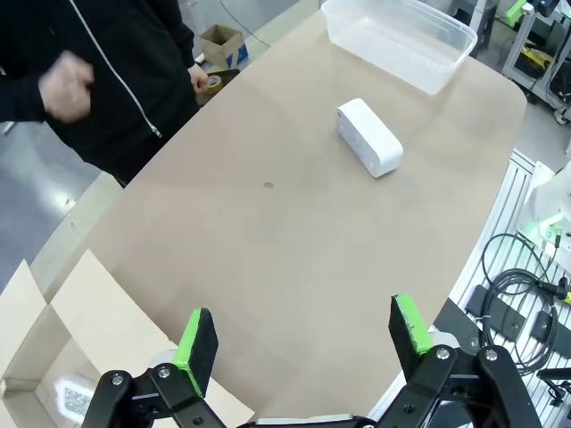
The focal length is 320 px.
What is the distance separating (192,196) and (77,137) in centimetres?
31.5

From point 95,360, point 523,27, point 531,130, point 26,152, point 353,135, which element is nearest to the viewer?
point 95,360

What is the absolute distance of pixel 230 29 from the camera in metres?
1.82

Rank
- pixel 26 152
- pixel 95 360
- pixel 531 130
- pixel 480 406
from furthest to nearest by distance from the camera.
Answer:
pixel 26 152 > pixel 531 130 > pixel 95 360 > pixel 480 406

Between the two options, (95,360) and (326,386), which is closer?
(95,360)

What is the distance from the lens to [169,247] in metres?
0.54

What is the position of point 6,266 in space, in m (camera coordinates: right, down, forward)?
(-1.871, 0.332, 1.572)

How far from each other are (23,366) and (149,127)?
57.9 centimetres

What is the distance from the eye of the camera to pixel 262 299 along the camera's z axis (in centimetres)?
49.2

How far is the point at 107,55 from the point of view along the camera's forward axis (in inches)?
19.90

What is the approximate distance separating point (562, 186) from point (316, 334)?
602 mm

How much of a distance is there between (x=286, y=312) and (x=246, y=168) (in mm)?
269

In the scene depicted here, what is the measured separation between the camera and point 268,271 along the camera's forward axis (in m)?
0.51

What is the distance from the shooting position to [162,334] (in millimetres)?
377

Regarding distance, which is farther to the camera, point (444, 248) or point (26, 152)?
point (26, 152)

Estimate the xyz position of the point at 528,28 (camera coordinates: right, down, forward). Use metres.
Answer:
(1.443, -1.110, 1.254)

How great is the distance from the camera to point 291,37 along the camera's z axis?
72.0 cm

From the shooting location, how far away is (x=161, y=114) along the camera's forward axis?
2.271 ft

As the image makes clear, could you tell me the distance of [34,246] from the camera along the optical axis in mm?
1612

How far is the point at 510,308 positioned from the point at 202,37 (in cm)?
210.2

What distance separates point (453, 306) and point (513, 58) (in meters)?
1.87

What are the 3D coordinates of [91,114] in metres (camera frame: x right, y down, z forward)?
(-0.400, -0.213, 0.563)

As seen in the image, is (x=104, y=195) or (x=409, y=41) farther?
(x=104, y=195)
